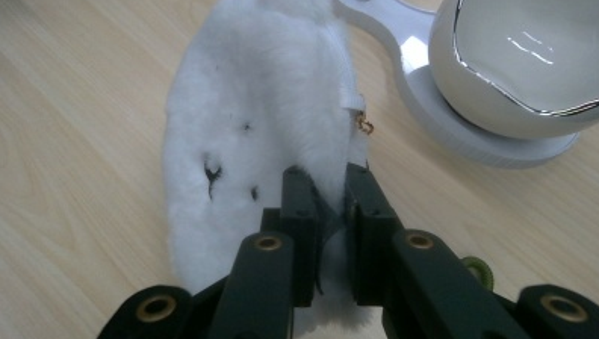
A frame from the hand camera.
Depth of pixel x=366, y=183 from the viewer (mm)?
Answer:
90 millimeters
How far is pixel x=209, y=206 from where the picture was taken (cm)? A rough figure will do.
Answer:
14 centimeters
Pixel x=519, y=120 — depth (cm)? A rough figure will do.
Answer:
22 centimeters
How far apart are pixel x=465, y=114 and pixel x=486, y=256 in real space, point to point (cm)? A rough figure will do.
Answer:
10 centimeters
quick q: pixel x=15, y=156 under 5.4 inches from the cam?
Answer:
no
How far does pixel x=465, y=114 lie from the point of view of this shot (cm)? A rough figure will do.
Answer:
25 centimeters
